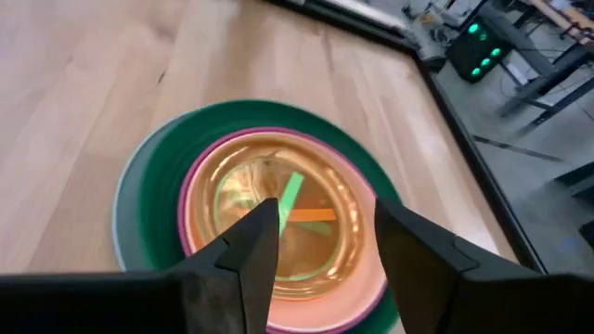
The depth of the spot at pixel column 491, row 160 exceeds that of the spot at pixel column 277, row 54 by 199.5cm.
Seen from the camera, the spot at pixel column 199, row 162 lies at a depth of 25.2cm.
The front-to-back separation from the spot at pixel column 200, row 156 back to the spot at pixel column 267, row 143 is 3.9cm.
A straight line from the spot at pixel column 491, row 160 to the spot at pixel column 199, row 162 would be 277.9cm long.
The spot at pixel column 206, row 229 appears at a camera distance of 22.5cm.
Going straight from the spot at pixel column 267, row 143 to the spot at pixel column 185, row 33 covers 23.2cm.
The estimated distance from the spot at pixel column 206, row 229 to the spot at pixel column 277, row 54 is 33.4cm.
